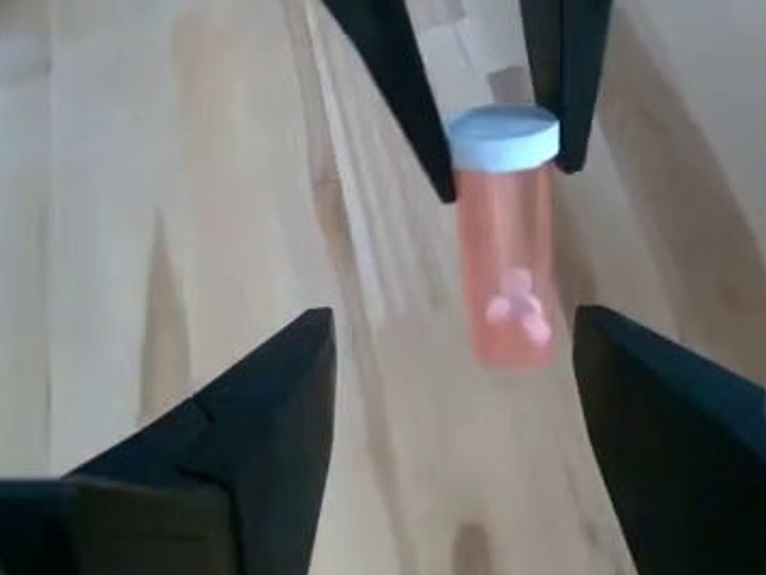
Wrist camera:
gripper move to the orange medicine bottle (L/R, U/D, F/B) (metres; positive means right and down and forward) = (0.010, -0.022, 0.038)
